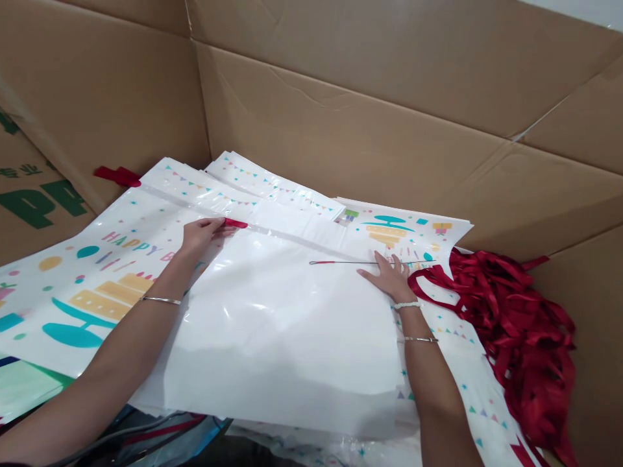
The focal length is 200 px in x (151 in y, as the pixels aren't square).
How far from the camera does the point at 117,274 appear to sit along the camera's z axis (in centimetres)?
42.1

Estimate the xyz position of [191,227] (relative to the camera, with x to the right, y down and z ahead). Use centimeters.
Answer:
(-25.4, -1.6, 45.7)

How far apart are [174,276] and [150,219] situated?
0.775ft

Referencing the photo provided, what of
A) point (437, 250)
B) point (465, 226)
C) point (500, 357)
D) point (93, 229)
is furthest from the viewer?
point (437, 250)

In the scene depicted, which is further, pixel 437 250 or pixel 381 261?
pixel 437 250

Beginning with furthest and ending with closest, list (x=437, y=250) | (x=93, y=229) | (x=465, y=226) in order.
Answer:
1. (x=437, y=250)
2. (x=465, y=226)
3. (x=93, y=229)

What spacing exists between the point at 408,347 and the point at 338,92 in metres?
0.687

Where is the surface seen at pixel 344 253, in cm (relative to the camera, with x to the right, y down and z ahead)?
(9.3, 7.2, 54.3)

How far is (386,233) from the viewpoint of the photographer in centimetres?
64.5

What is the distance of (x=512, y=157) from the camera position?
397mm

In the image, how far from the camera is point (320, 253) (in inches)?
20.44

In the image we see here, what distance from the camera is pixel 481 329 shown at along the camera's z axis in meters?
0.444

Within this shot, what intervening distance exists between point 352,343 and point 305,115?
0.651 metres

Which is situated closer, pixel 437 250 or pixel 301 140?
pixel 301 140

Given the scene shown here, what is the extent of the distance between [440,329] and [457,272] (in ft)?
0.812

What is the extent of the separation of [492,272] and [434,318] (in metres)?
0.286

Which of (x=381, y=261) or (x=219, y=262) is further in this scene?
(x=381, y=261)

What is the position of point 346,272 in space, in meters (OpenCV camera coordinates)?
(0.088, 0.130, 0.494)

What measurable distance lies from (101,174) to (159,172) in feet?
0.311

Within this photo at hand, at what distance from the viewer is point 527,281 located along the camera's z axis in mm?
520

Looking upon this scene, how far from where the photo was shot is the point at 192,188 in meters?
0.536

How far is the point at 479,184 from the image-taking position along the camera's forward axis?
45.8 cm

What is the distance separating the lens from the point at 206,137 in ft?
1.929
